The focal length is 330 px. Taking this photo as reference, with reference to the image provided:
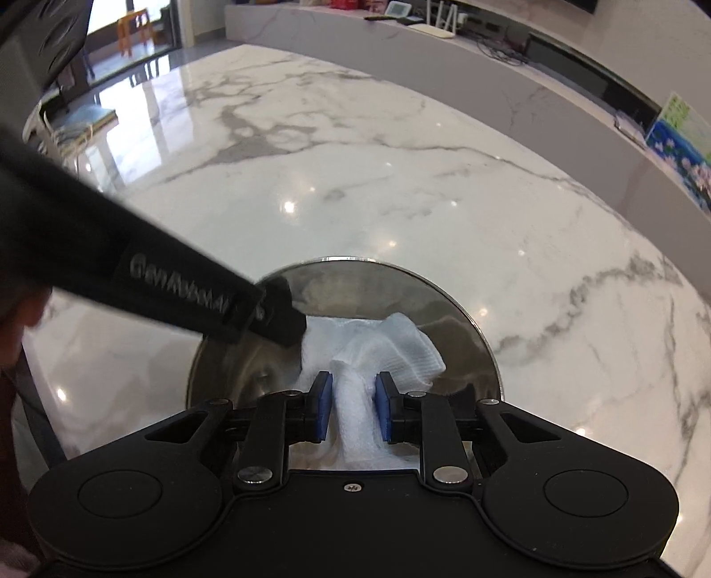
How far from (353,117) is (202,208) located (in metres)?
0.220

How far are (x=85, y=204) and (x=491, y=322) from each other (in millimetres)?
240

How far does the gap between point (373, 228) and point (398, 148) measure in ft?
0.431

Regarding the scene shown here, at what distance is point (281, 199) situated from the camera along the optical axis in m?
0.278

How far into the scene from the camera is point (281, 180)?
292 mm

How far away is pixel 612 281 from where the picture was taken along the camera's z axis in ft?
0.882

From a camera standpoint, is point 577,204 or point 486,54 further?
point 486,54

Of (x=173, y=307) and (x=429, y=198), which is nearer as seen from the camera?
(x=173, y=307)

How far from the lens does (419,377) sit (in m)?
0.137

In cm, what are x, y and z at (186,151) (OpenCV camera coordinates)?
(-18.8, -15.5, 31.6)

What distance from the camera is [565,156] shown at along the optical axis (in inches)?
41.68

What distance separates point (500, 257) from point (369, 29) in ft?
5.061

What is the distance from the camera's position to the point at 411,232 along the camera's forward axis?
27.0cm

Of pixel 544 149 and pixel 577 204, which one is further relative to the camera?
pixel 544 149

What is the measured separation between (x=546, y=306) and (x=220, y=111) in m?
0.435

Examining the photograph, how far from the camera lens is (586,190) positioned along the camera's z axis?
354 mm

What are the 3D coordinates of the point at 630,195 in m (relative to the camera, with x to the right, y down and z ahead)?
(1.071, -0.376, 0.928)

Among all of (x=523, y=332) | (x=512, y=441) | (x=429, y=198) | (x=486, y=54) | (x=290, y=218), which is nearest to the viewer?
(x=512, y=441)

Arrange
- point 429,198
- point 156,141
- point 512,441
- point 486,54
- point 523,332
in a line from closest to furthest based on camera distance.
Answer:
point 512,441, point 523,332, point 429,198, point 156,141, point 486,54

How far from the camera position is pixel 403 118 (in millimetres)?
384

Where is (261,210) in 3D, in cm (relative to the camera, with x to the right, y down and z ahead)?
(-7.9, -6.7, 26.9)

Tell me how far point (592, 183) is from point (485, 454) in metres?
1.408

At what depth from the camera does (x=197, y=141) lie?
0.327 metres
